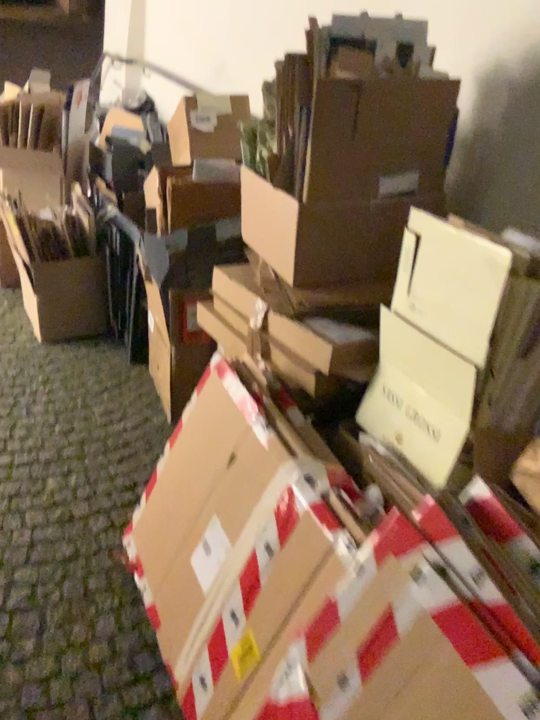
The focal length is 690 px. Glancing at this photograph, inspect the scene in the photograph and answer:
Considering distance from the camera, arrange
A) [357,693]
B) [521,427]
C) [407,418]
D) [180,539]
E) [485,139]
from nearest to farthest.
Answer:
[357,693]
[521,427]
[407,418]
[180,539]
[485,139]

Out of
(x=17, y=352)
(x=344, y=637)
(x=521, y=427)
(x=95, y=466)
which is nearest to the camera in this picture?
(x=344, y=637)

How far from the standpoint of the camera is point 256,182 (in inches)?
71.0

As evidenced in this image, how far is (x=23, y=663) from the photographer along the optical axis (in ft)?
5.02

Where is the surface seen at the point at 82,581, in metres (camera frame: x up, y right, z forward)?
(-0.57, -0.48, 1.76)

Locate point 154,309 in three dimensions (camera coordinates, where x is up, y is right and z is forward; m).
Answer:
(0.18, -0.41, 2.44)

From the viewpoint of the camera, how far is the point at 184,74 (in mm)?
3868

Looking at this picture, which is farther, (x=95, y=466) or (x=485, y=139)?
(x=95, y=466)

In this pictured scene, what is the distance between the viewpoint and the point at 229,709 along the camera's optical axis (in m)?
1.24

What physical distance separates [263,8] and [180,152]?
695 millimetres

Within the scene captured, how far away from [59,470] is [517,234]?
151cm

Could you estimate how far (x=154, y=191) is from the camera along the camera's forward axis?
2.83 meters

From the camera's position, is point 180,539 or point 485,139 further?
point 485,139

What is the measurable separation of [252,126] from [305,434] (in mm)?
859

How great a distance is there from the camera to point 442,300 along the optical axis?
50.7 inches

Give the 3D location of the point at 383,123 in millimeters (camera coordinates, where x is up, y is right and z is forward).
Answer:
(505, 243, 1469)

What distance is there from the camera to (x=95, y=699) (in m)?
1.46

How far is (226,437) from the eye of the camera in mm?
1516

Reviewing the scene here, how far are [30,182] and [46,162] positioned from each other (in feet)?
0.42

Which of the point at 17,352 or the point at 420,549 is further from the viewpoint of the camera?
the point at 17,352

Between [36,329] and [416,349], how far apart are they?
1.97m

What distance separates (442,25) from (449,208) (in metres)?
0.49

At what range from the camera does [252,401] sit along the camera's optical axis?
1.54m
